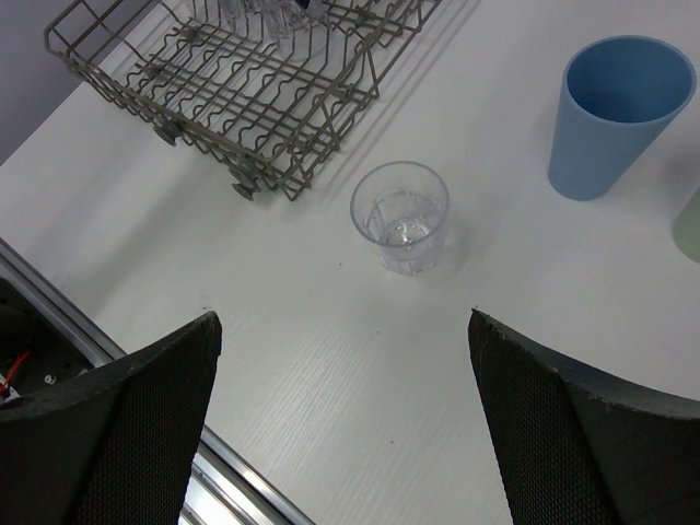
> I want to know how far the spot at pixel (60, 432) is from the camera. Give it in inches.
2.6 inches
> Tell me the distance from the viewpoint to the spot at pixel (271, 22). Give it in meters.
0.547 meters
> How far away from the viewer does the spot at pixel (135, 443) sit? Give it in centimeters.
9.0 centimeters
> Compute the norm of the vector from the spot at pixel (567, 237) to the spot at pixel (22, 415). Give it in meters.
0.429 meters
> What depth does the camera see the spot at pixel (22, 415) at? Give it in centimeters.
6.7 centimeters
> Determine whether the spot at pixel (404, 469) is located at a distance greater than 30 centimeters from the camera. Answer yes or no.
yes
